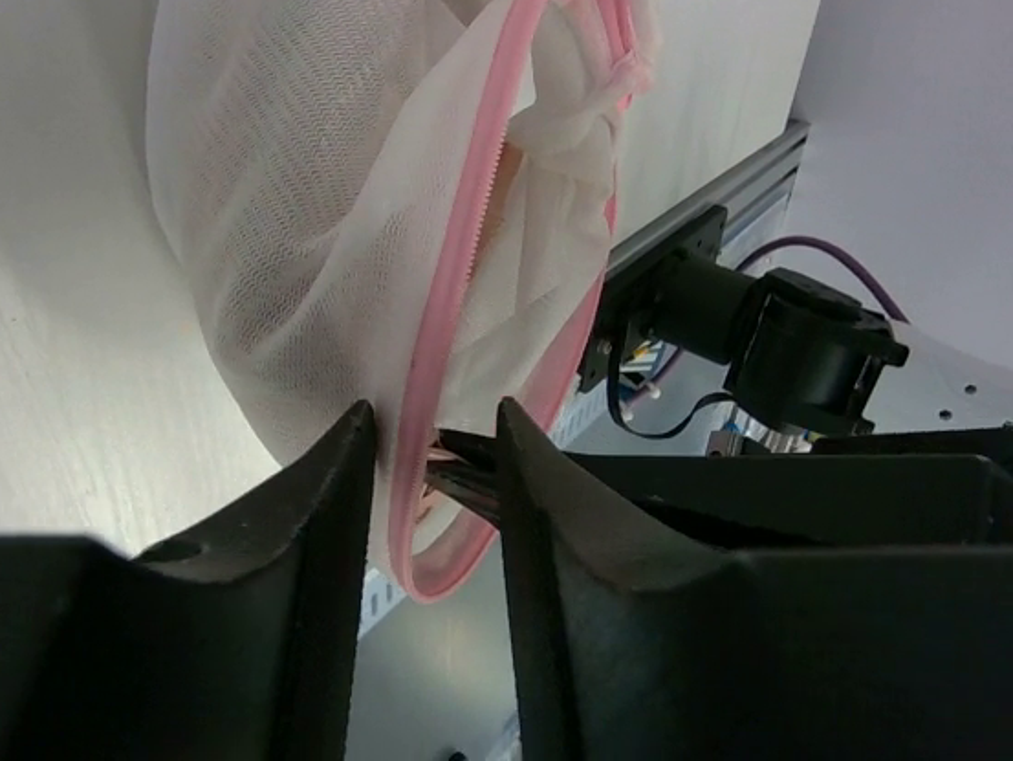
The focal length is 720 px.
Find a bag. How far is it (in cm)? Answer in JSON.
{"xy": [400, 65], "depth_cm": 16.2}
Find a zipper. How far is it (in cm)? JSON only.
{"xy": [469, 209], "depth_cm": 13.1}
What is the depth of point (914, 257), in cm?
67.3
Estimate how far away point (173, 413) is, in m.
0.23
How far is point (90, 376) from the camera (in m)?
0.20
